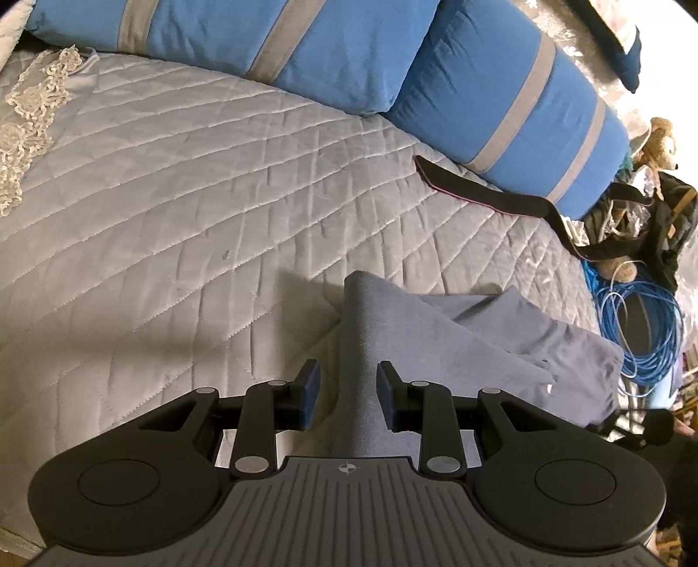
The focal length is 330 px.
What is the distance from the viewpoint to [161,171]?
0.827 feet

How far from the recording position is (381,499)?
5.2 cm

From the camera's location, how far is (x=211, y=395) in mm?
89

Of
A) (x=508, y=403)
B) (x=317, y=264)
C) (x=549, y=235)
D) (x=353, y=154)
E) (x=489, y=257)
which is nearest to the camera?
(x=508, y=403)

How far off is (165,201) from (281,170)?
0.13 meters

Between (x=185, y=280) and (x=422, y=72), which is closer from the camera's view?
(x=185, y=280)

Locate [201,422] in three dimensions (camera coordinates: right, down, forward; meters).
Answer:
(-0.037, 0.033, 0.073)

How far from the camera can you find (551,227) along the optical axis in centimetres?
61.3

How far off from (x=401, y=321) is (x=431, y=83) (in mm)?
408

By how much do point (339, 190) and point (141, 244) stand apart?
211 mm

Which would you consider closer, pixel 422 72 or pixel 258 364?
pixel 258 364

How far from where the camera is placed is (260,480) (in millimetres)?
55

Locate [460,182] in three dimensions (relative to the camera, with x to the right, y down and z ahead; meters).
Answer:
(0.190, -0.182, 0.494)

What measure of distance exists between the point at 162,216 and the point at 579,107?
0.72 m

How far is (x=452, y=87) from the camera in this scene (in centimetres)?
41.9

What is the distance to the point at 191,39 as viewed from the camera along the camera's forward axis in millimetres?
288

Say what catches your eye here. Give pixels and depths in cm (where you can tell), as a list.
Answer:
- grey-blue garment [436, 332]: 23.8 cm
- black strap [480, 196]: 51.1 cm
- stuffed bear [659, 140]
- quilted grey bedspread [175, 218]: 23.9 cm

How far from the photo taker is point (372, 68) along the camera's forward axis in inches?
14.90
